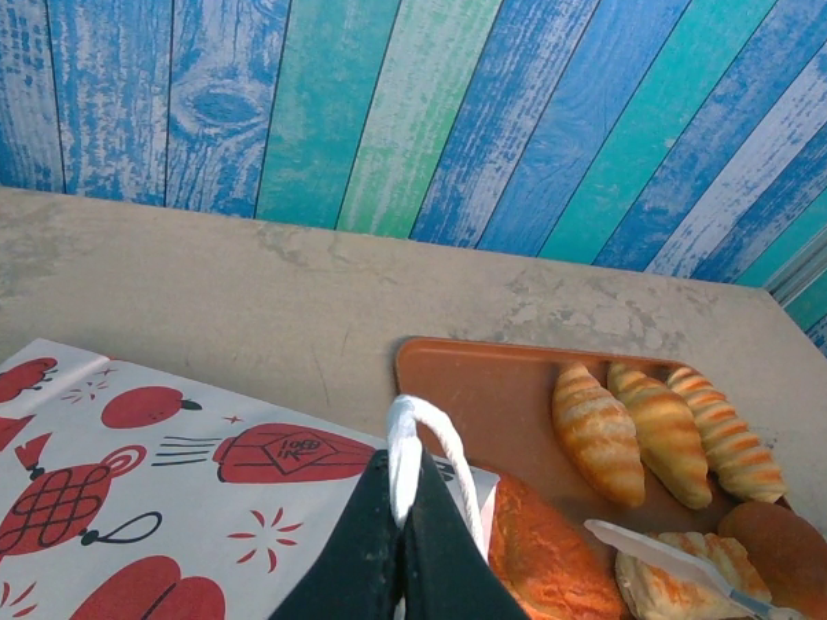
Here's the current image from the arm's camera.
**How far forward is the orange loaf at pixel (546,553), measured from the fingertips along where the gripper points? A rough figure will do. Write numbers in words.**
Seventeen centimetres.

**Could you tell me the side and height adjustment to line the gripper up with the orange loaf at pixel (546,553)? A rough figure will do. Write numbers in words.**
Right ten centimetres / down twenty-five centimetres.

